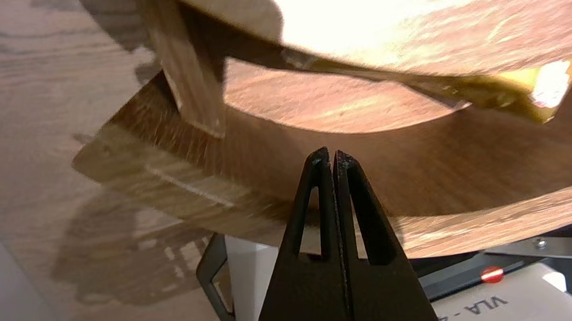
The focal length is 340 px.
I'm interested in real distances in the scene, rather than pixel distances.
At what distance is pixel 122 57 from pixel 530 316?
744 millimetres

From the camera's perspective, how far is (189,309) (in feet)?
3.02

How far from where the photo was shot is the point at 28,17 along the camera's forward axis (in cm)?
64.3

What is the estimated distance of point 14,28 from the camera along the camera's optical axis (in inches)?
25.41

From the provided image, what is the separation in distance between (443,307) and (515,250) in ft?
0.36

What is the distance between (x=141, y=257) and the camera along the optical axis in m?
0.84

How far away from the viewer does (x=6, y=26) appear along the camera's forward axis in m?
0.64

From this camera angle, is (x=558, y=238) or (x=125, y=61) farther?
(x=125, y=61)

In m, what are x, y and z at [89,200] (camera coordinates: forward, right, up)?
(0.771, -0.435, -0.090)

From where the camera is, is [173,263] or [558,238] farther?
[173,263]

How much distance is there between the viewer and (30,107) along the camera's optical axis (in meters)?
0.69

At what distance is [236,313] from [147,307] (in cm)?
41.9

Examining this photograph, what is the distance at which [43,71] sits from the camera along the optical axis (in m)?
0.67

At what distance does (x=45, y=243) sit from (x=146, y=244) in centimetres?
21.5

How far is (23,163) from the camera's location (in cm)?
72.3

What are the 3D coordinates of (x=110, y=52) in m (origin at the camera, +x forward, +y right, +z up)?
(0.676, -0.337, 0.209)

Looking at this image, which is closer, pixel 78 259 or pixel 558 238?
pixel 558 238

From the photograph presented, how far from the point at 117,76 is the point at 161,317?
0.63 meters

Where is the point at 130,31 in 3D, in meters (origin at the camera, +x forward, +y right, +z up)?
(0.670, -0.296, 0.247)

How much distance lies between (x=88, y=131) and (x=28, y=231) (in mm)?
282

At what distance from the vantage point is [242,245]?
55.1 cm
